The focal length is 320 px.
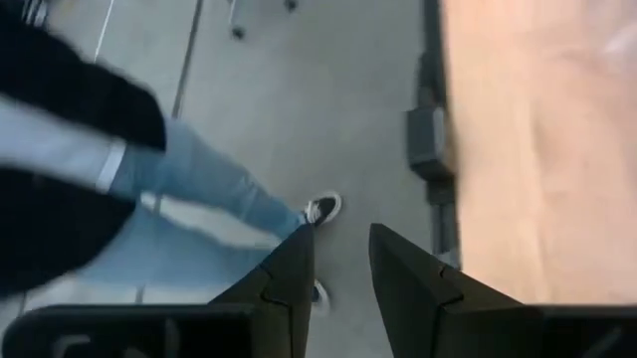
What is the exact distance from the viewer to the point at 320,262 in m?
1.267

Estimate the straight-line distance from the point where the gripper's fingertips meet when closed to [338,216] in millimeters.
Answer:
1181

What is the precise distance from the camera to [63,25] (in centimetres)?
342.3

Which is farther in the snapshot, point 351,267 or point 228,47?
point 228,47

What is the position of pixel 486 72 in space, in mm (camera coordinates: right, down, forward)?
(146, -94, 275)

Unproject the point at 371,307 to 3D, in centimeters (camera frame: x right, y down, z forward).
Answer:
(19.3, 43.6, 111.6)

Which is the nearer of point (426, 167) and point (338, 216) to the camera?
point (426, 167)

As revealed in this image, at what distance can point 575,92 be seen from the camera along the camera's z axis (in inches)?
9.25

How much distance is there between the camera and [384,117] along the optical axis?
50.68 inches

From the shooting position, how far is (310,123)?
4.907ft

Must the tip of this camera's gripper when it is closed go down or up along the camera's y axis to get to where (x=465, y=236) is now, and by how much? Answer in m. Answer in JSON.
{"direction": "down", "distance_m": 0.024}

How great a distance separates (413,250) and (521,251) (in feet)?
0.626

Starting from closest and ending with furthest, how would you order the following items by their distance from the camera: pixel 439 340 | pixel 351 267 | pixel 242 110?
pixel 439 340 < pixel 351 267 < pixel 242 110

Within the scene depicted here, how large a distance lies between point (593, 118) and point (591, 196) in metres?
0.056

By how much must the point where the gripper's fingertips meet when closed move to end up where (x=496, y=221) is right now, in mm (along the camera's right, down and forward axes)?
(125, 11, 133)

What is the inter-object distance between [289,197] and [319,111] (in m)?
0.414

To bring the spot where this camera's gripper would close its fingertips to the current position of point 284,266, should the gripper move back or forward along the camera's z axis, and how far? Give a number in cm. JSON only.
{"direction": "back", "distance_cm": 3.5}

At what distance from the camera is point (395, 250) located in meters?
0.085

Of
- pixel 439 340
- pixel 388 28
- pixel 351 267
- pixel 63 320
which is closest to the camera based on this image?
pixel 63 320

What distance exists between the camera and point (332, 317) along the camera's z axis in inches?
46.36

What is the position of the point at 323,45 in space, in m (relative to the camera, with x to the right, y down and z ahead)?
(0.039, -0.666, 1.576)

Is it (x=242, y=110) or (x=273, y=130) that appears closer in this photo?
(x=273, y=130)

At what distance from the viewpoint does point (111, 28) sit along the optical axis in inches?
123.17

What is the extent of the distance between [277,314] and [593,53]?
0.304 metres

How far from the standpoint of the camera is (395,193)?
118.0 cm

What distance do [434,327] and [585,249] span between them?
0.695ft

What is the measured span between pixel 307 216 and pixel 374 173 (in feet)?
1.029
